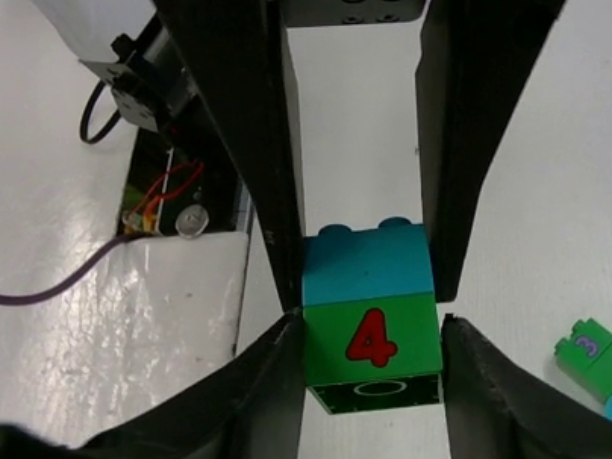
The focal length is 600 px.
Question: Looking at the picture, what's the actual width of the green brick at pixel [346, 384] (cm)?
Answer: approximately 3.0 centimeters

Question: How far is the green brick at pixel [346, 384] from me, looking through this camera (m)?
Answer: approximately 0.135 meters

